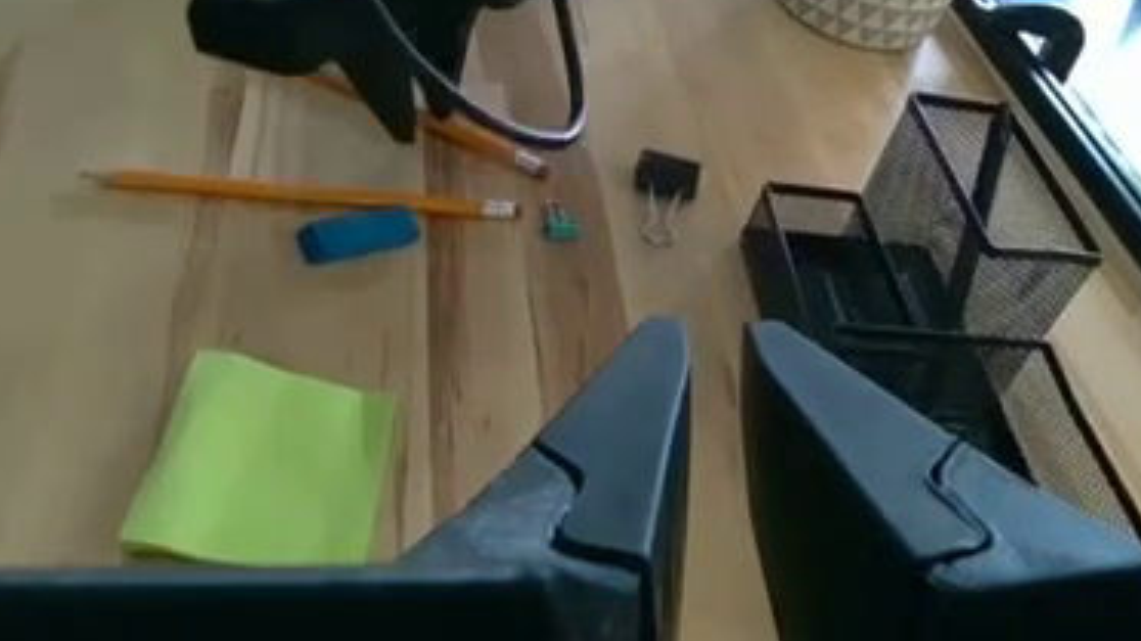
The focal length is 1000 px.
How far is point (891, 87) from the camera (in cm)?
65.2
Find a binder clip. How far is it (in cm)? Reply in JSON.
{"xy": [664, 173], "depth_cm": 50.8}
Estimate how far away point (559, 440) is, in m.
0.076
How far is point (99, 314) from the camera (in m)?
0.372
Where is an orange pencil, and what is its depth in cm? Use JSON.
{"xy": [133, 176], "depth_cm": 42.3}
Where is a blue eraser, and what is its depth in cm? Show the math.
Location: (351, 234)
Opposite edges: (302, 245), (419, 222)
Size in pixels = √((419 − 302)² + (245 − 222)²) = 119 px
Actual size ≈ 5.1 cm
Depth = focal length × actual size ÷ size in pixels = 1000 × 5.1 ÷ 119 = 42.9 cm
